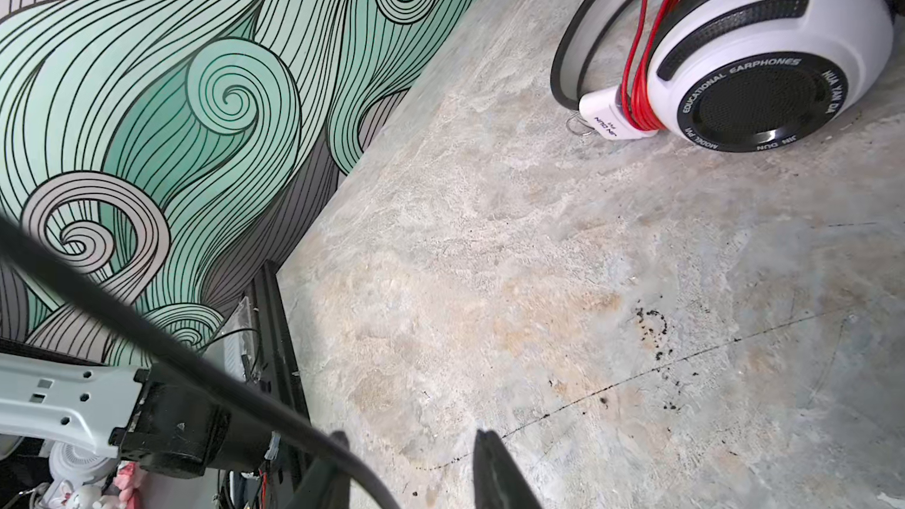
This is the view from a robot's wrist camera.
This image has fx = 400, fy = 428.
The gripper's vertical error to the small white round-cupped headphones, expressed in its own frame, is 73 mm up.
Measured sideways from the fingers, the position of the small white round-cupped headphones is 167 mm right.
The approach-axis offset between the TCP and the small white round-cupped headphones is 134 mm.
